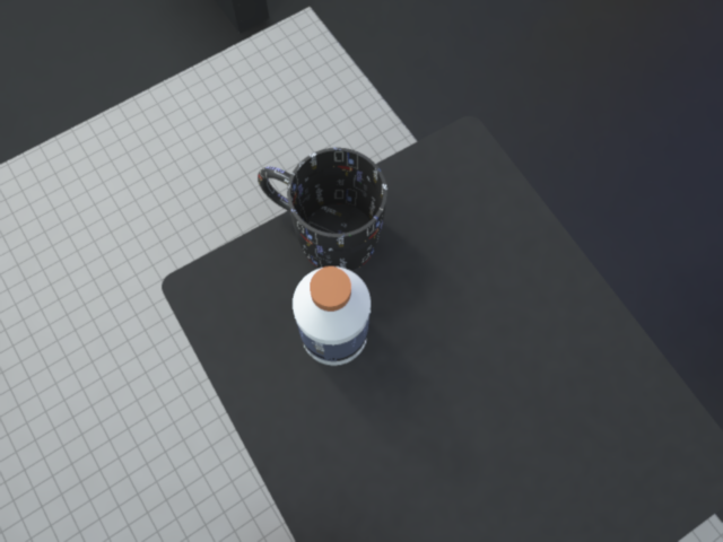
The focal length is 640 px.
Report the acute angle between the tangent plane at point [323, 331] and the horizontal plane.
57 degrees
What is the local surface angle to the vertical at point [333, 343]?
2 degrees
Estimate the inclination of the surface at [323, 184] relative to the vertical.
3 degrees
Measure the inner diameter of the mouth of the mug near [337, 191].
0.076 m
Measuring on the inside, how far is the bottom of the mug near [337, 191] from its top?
0.093 m
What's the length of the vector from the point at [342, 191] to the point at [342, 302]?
0.177 m
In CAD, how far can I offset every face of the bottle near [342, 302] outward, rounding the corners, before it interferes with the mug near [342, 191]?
0.024 m
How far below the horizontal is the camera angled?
70 degrees
